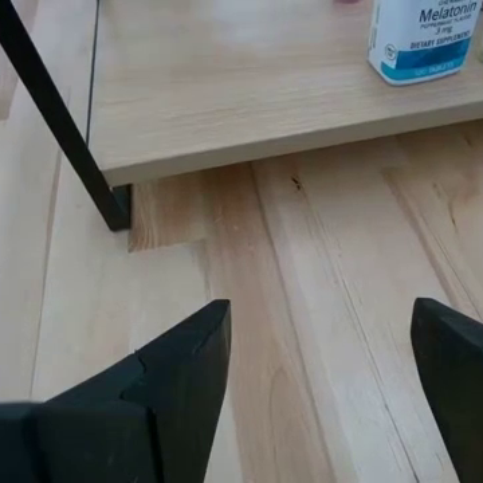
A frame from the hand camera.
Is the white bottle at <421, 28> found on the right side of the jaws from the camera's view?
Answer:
Yes
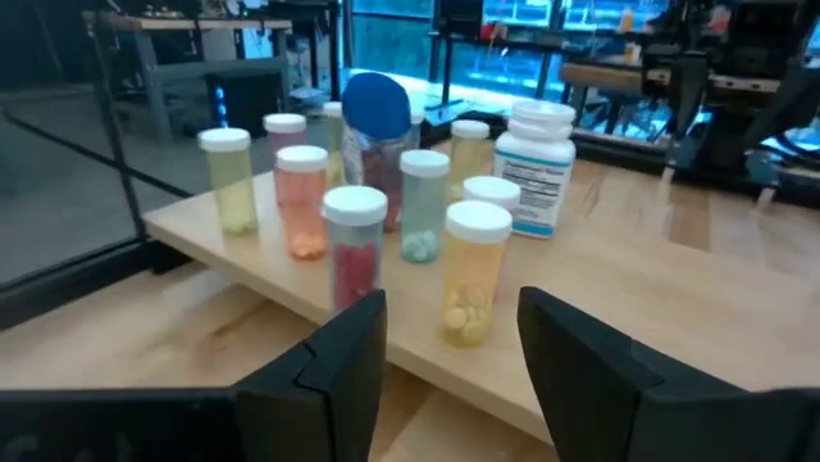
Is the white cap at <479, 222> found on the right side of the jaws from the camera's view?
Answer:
Yes
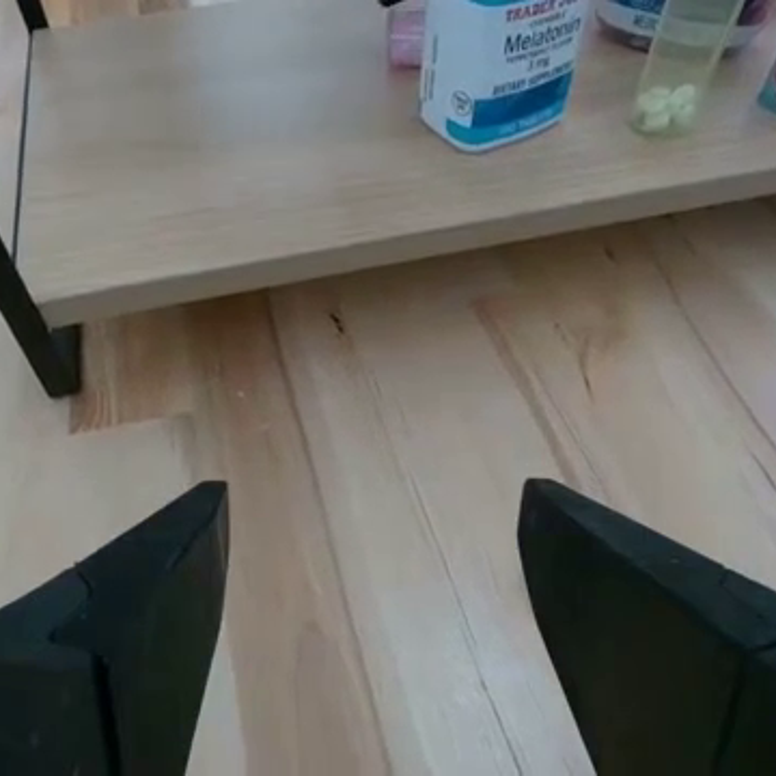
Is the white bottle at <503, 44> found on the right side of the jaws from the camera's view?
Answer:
Yes
